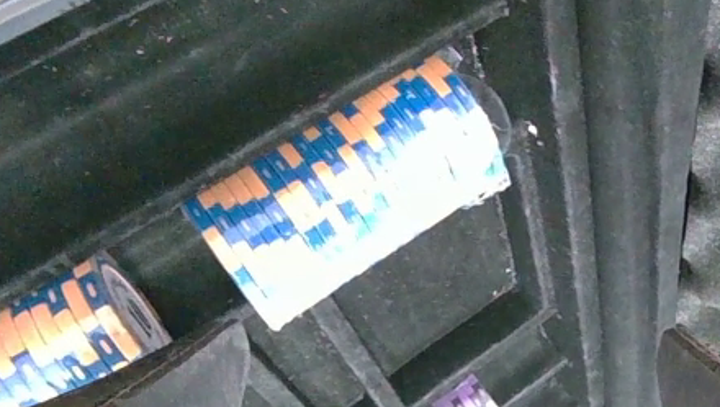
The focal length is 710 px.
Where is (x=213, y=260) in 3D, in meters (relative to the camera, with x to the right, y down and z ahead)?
(-0.037, 0.015, 0.192)

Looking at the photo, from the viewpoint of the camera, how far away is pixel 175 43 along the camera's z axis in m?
0.15

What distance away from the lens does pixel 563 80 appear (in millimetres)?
171

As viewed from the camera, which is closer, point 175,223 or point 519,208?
point 175,223

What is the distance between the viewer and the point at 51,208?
15.5 centimetres

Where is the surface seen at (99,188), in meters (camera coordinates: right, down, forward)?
(-0.052, -0.003, 0.156)

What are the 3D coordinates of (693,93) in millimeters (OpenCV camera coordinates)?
(81, -27, 163)

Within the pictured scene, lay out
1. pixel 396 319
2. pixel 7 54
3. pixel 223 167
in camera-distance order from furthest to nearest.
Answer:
pixel 396 319
pixel 223 167
pixel 7 54

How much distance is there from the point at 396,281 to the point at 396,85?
0.10 metres

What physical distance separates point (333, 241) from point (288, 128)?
2.6 cm

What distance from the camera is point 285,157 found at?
160 millimetres

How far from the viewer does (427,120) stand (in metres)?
0.16

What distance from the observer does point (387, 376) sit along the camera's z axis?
275mm

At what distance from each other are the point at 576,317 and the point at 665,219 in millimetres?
78

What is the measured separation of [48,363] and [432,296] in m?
0.14

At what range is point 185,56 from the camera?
156 millimetres

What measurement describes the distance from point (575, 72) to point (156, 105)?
0.10 m

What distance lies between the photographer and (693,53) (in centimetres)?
15.3

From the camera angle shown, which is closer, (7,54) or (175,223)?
(7,54)

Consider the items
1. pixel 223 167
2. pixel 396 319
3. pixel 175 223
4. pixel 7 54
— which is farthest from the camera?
pixel 396 319

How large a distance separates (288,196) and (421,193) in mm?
29

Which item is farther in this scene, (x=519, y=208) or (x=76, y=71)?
(x=519, y=208)

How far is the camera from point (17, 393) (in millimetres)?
149
